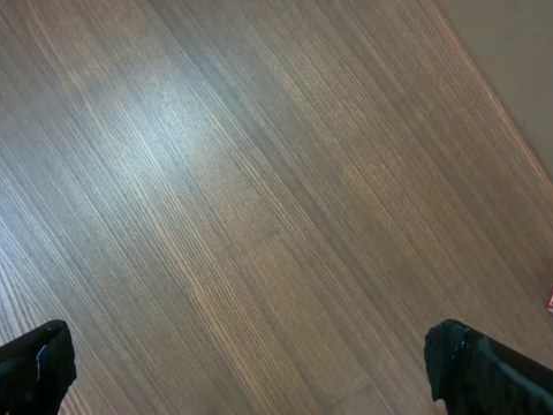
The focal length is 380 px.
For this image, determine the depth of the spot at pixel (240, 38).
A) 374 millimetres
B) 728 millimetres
A
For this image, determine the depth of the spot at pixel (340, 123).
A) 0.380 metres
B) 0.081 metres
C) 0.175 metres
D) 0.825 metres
A
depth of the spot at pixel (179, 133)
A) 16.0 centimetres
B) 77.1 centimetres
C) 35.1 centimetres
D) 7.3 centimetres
C
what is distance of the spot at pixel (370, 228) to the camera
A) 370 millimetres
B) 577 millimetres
A
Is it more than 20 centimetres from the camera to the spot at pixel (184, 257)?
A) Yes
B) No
A
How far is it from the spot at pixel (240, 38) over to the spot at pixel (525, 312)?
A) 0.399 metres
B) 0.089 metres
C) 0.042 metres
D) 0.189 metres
A
